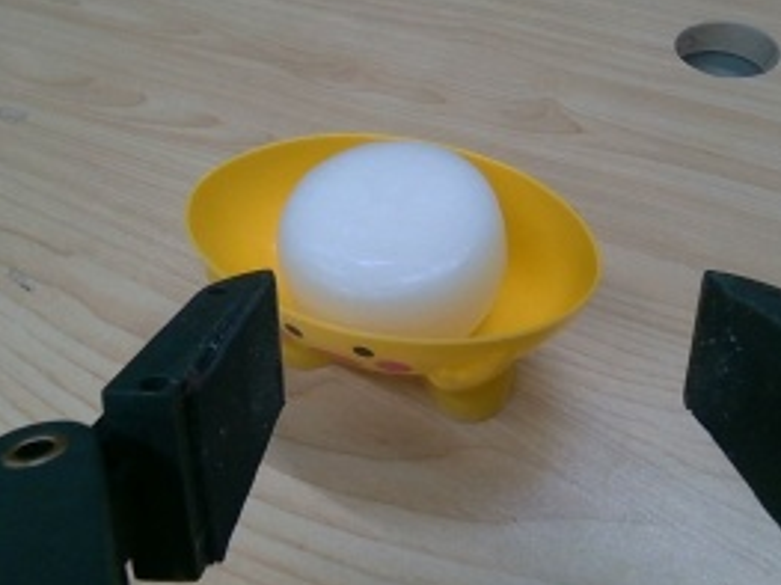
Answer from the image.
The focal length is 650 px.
**Question:** Camera distance of the white soap bar at x=393, y=244?
**Answer:** 172 millimeters.

**Question:** Please compute the straight-line distance between the shallow yellow plastic bowl at x=242, y=191 and the white soap bar at x=393, y=244.
**Answer:** 70 millimeters.

**Question:** Distance of the shallow yellow plastic bowl at x=242, y=191 from the lens?
**Answer:** 213 millimeters.

**Question:** How much is the width of the white soap bar at x=393, y=244?
**Answer:** 62 millimeters.

